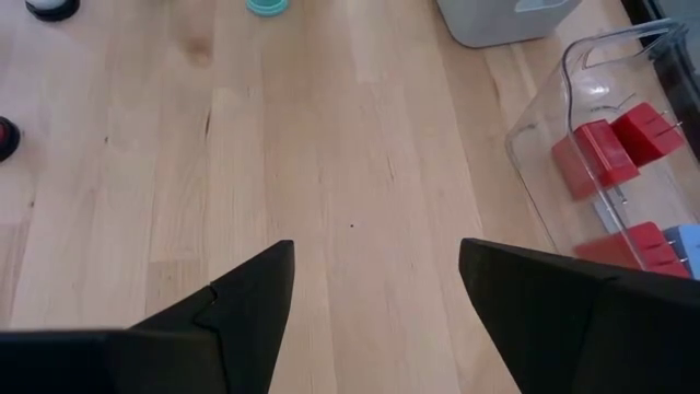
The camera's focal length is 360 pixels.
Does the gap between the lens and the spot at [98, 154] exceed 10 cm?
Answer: Yes
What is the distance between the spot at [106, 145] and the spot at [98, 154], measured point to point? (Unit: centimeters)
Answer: About 1.1 cm
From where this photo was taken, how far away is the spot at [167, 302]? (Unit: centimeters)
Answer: About 27.4 cm
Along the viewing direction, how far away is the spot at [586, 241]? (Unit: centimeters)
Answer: About 31.8 cm
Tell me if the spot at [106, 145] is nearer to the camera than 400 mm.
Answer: Yes
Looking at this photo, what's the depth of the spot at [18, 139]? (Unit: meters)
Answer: About 0.308 m
